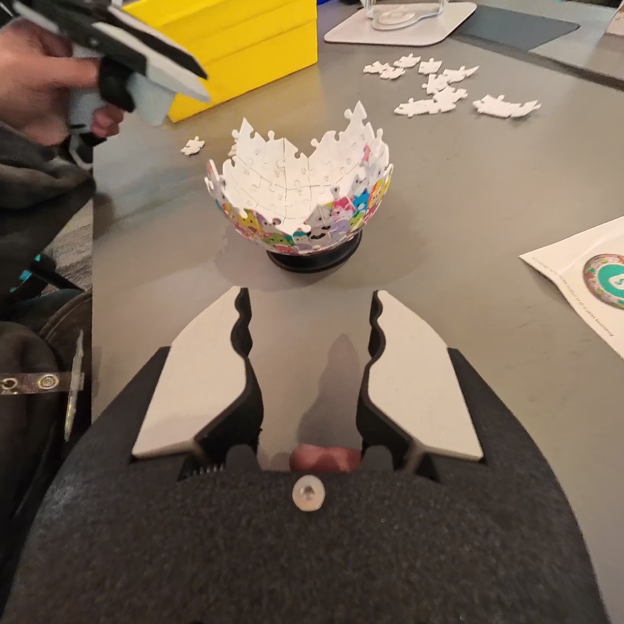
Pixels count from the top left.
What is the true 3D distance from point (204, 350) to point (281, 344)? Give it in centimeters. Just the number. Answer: 11.1
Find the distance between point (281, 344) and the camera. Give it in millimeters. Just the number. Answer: 196
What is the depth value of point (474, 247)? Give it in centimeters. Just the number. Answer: 21.1
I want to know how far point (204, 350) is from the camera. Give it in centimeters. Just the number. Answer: 8.7
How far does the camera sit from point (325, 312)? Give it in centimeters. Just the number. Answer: 20.4
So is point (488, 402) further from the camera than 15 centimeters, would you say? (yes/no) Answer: no
